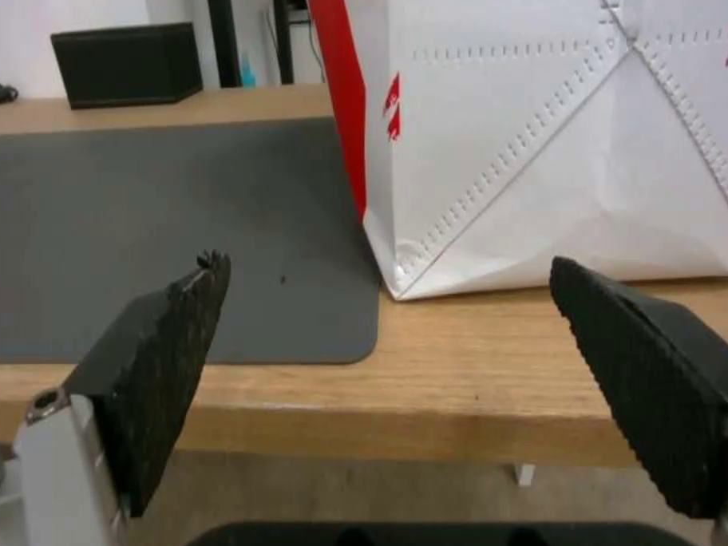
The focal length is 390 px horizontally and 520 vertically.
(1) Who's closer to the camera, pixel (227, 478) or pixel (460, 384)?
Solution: pixel (460, 384)
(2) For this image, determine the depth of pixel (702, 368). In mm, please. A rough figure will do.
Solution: 76 millimeters
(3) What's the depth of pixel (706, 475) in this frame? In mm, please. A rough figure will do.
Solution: 73 millimeters
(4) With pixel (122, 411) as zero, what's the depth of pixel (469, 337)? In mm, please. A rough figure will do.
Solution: 138 millimeters
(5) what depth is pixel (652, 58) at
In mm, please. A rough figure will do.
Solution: 173 millimeters
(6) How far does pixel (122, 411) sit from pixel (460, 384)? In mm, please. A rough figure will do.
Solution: 150 millimeters
